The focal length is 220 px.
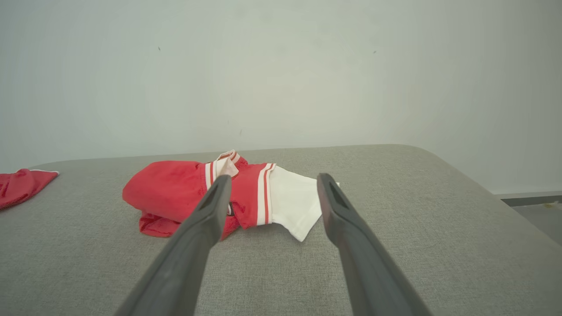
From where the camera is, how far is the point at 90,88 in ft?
2.002

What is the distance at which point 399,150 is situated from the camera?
482mm

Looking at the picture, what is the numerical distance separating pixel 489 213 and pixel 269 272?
31.1 cm

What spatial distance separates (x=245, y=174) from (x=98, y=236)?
0.682ft

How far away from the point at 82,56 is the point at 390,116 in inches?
35.17

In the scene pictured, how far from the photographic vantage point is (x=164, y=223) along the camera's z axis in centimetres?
27.6

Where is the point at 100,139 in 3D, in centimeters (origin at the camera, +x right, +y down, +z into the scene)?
(-59.5, -10.8, 68.2)

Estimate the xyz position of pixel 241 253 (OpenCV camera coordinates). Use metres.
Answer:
(-0.046, 0.091, 0.242)

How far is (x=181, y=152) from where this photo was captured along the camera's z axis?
2.285ft

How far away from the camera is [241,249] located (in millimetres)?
246

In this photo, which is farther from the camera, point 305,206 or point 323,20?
point 323,20

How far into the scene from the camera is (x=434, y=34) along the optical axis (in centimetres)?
52.9

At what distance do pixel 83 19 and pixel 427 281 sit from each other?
2.958 feet

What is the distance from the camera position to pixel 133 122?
65.3 cm

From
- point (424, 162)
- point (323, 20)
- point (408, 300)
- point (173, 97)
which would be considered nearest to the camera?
point (408, 300)

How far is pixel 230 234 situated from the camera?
0.264 m

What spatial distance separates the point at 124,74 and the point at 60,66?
0.650ft

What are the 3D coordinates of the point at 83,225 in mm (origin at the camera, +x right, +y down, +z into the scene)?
(-277, 74, 288)

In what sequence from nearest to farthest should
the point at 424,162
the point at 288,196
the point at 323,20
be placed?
the point at 288,196 < the point at 424,162 < the point at 323,20

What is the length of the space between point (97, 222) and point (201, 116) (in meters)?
0.423

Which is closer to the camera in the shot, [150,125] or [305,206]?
[305,206]

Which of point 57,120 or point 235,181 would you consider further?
point 57,120

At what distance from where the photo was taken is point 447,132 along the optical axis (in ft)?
2.114
